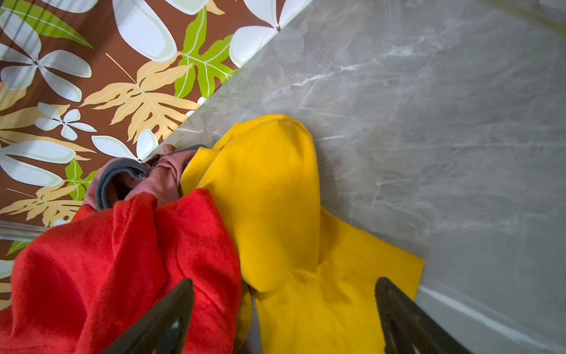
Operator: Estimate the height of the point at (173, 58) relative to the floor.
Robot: 8.5 cm.
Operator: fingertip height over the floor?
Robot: 10.7 cm.
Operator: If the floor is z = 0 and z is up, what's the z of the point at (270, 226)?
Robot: 6.1 cm.
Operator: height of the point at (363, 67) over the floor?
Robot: 0.0 cm.
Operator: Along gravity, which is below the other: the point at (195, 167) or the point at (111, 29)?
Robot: The point at (195, 167).
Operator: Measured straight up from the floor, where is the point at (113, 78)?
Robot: 13.7 cm.
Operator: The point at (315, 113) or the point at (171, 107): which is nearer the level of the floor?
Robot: The point at (315, 113).
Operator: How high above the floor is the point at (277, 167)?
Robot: 5.1 cm.
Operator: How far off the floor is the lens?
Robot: 19.7 cm.
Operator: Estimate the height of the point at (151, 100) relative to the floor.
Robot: 6.4 cm.
